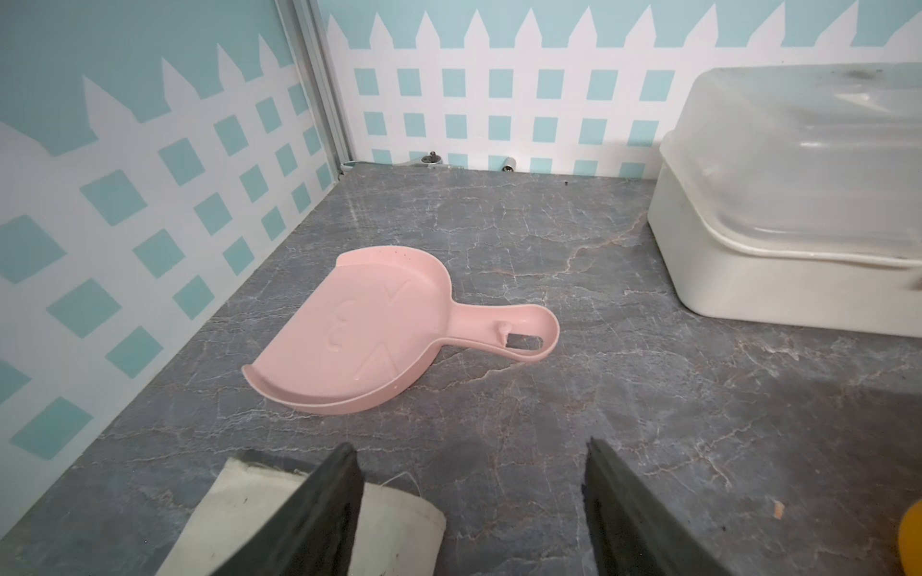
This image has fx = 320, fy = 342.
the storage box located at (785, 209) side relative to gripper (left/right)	Right.
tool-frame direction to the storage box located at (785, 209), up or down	Up.
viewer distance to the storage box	18.3 cm.
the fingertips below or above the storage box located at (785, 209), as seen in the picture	Below.
